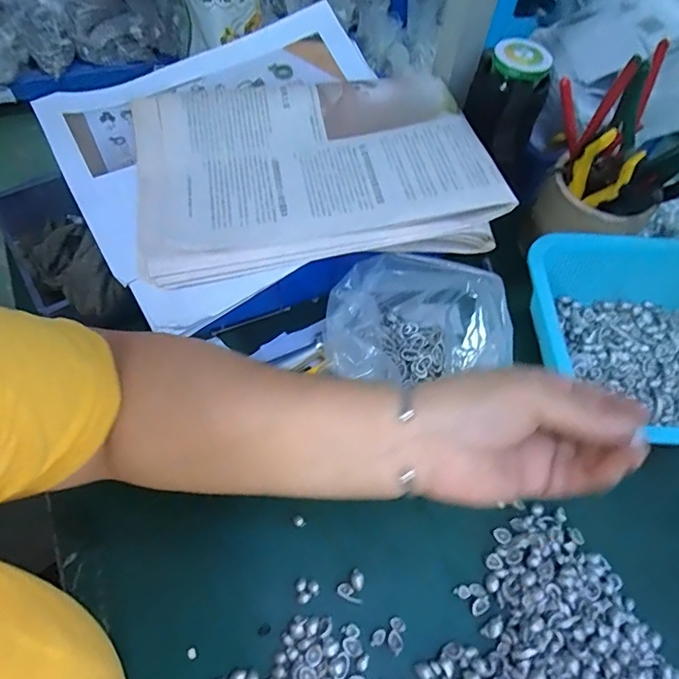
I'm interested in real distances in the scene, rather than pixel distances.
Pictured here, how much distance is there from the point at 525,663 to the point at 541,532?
0.292 feet

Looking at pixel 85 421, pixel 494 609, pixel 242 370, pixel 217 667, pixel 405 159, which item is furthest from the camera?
pixel 405 159

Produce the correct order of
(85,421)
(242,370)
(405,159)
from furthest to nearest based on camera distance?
1. (405,159)
2. (242,370)
3. (85,421)

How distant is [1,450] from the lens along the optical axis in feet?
0.661

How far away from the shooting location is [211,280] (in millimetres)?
361

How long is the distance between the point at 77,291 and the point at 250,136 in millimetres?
191

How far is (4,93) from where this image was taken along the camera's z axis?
175.7 cm

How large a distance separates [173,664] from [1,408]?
0.712ft

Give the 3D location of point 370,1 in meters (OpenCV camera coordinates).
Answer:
(0.105, -1.141, 1.701)

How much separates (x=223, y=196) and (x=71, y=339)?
0.609 feet

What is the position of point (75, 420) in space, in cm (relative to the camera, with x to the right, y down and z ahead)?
(-12.3, 3.8, 23.5)

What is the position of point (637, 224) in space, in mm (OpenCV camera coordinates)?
(267, -103, 450)

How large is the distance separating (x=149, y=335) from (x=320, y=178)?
0.193 m

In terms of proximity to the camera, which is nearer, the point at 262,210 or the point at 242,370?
the point at 242,370

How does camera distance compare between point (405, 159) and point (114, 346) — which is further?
point (405, 159)

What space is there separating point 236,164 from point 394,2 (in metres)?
1.635

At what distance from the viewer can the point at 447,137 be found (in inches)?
16.61

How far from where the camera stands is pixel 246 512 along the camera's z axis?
36.8 centimetres

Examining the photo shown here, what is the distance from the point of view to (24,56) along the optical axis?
1801mm

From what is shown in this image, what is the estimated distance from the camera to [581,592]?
35.0 cm

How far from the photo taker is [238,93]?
45.9cm

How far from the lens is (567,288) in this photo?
485mm
